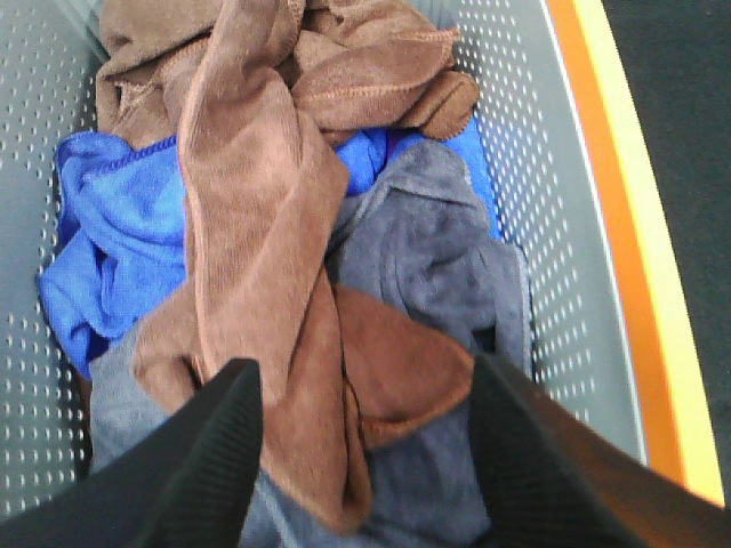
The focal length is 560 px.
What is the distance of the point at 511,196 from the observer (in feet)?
0.999

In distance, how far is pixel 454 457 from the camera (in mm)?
241

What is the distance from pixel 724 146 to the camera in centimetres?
38.4

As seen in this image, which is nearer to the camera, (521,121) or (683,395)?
(683,395)

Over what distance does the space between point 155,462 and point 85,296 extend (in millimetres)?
242

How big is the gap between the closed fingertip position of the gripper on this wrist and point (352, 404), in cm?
12.9

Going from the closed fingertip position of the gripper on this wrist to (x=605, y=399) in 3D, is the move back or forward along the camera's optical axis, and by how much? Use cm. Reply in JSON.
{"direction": "forward", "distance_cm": 7.5}

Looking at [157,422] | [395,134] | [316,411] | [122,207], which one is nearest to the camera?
[316,411]

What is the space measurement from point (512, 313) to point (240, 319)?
0.427 feet

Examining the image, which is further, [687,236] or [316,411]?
[687,236]

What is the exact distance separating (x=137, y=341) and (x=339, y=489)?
0.356 feet

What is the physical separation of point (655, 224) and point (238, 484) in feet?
0.455

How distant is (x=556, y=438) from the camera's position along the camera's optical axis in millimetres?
84

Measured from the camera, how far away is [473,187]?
334 mm

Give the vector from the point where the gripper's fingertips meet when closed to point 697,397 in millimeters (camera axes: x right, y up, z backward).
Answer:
(91, -9, -34)

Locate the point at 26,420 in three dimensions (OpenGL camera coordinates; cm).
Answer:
(-15.7, -8.1, -26.6)

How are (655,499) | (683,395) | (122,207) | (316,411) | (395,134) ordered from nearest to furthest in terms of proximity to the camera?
(655,499)
(683,395)
(316,411)
(122,207)
(395,134)

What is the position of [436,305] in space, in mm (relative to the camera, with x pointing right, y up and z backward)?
(36, -28, -275)

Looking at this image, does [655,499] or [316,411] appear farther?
[316,411]

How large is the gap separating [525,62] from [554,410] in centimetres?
20.2

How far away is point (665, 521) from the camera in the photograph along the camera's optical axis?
0.063 metres

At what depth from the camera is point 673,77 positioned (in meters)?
0.403

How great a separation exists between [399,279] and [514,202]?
0.248ft

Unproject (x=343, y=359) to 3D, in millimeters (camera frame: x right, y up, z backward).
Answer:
(-9, -49, -250)

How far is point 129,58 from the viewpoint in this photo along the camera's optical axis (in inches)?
13.33

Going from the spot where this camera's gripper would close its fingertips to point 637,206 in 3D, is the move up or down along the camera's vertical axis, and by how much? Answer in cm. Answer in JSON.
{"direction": "up", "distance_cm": 4.5}

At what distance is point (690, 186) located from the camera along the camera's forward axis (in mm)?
376
